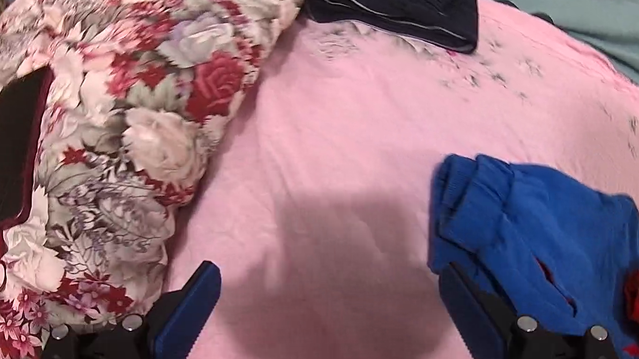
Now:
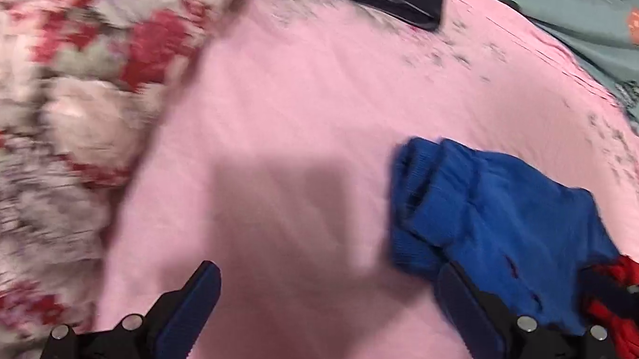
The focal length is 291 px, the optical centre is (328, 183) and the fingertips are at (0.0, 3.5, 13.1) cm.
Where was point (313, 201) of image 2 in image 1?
[360, 215]
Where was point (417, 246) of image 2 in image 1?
[455, 253]
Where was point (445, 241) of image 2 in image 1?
[477, 247]
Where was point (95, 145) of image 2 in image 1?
[166, 166]
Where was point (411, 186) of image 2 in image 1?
[447, 199]
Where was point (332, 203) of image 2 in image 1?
[377, 217]
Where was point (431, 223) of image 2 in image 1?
[463, 230]
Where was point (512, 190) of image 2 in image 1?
[547, 199]
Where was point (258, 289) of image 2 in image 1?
[309, 294]
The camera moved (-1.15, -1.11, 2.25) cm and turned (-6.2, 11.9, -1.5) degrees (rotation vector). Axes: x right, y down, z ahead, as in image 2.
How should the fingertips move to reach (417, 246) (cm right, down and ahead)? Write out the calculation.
Match in image 1: (455, 253)
Lens distortion: too large to triangulate
Depth by eye ≈ 17.9 cm
Right of the camera ≈ 5.7 cm
Down from the camera ≈ 4.1 cm
From the fingertips = (right, down, depth) − fingertips = (5.7, 4.1, 17.9) − (0.0, 3.5, 13.1) = (5.7, 0.6, 4.8) cm
Between the fingers? no
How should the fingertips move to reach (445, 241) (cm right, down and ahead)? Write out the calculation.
Match in image 1: (477, 247)
Lens distortion: too large to triangulate
Depth by eye ≈ 17.5 cm
Right of the camera ≈ 7.5 cm
Down from the camera ≈ 3.8 cm
From the fingertips = (right, down, depth) − fingertips = (7.5, 3.8, 17.5) − (0.0, 3.5, 13.1) = (7.5, 0.3, 4.4) cm
Between the fingers? no
